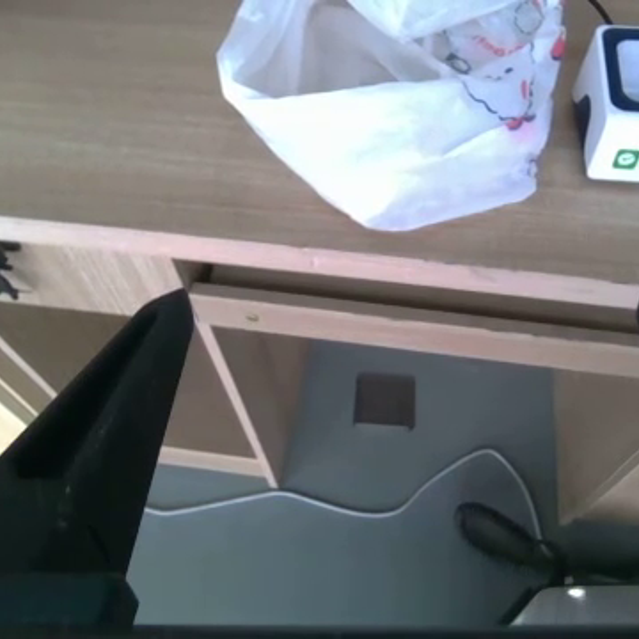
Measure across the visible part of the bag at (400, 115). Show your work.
True size ~ 22.5 cm
Opposite edges: (242, 115), (549, 115)
Size in pixels = 549 - 242 = 307 px
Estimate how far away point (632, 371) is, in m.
0.533
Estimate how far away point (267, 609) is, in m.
0.946
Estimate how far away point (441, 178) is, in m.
0.406
